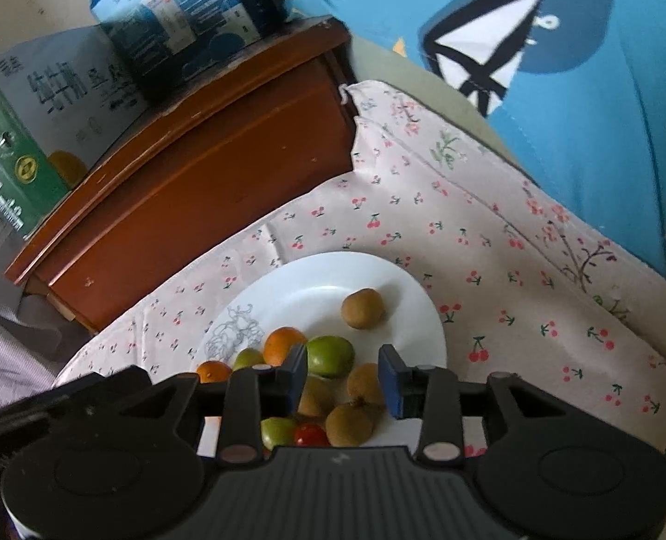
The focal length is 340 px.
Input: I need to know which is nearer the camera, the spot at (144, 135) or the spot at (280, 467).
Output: the spot at (280, 467)
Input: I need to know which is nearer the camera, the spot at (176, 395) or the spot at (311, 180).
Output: the spot at (176, 395)
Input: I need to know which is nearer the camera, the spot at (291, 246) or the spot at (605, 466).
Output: the spot at (605, 466)
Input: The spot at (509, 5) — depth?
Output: about 9.1 cm
